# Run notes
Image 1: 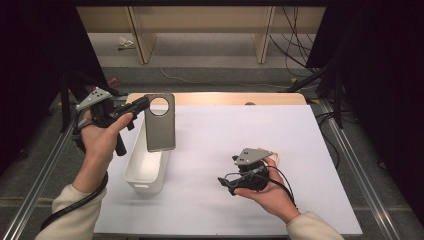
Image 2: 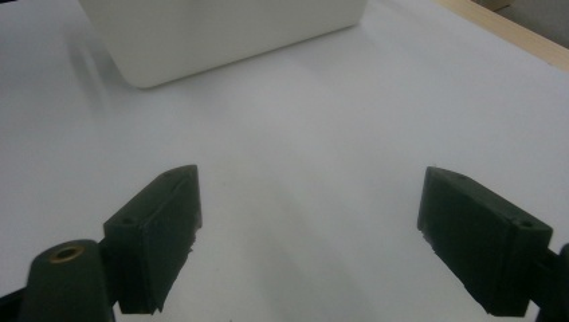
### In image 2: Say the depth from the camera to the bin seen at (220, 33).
25.2 centimeters

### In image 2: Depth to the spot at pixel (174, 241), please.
8.2 centimeters

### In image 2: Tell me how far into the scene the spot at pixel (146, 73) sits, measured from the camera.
24.7 centimeters

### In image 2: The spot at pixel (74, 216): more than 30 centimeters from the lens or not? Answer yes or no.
no

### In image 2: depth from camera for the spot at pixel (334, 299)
16.6 centimeters

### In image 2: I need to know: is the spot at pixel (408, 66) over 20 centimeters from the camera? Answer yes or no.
yes

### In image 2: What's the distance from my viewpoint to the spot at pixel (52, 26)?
31.4 centimeters

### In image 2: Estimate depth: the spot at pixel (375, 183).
21.2 centimeters

